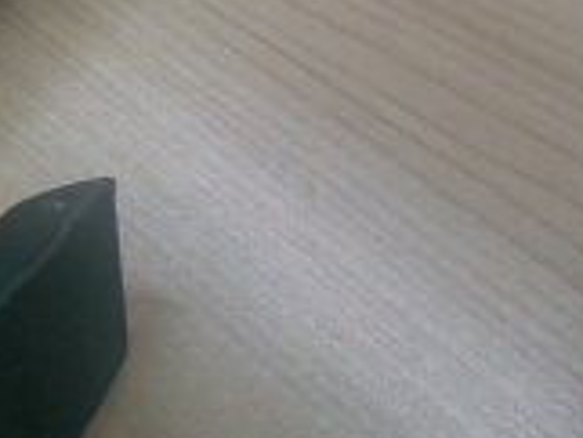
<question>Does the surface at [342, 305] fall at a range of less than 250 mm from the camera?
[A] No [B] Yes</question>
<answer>B</answer>
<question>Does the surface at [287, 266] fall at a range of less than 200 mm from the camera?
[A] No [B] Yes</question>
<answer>B</answer>
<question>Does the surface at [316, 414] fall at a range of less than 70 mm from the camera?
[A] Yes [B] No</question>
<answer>B</answer>
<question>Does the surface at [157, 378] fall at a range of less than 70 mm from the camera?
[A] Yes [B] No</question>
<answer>B</answer>
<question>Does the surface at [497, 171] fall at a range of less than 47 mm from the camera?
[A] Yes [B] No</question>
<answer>B</answer>
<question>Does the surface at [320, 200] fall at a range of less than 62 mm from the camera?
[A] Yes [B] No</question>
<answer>B</answer>
